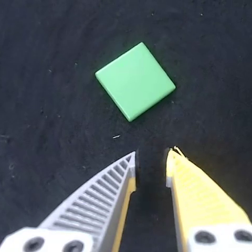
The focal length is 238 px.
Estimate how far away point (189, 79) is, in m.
0.15
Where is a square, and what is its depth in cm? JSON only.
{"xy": [136, 81], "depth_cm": 14.2}
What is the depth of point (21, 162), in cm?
13.8
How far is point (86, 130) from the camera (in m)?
0.14
